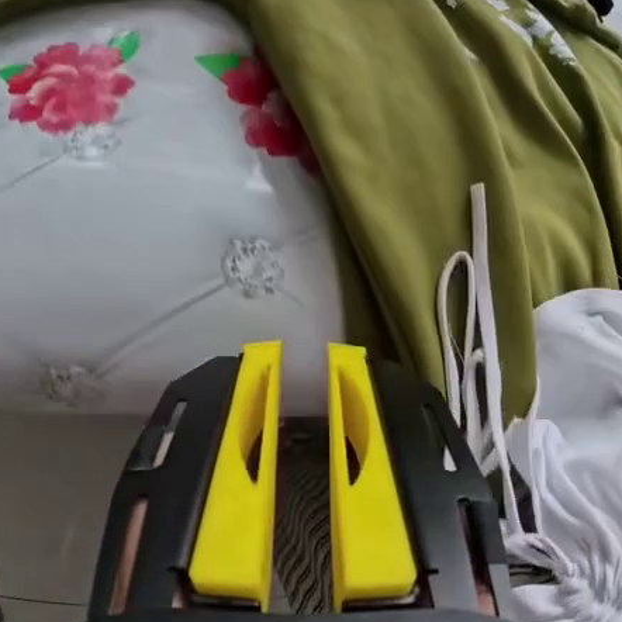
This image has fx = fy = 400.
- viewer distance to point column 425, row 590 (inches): 2
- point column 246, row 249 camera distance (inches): 8
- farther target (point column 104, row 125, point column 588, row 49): point column 588, row 49
